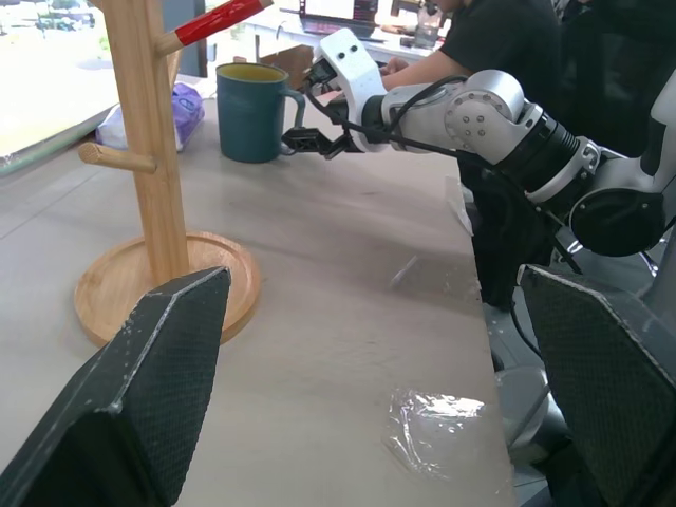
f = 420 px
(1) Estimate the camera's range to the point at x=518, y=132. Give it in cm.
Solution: roughly 31.9 cm
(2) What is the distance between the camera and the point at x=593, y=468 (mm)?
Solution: roughly 72 mm
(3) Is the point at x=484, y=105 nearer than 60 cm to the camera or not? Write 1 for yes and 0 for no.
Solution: 1
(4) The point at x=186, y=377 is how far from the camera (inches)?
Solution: roughly 2.9 in
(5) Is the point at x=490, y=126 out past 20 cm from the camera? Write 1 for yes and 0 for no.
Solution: 1
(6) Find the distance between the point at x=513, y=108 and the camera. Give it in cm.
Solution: roughly 31.5 cm
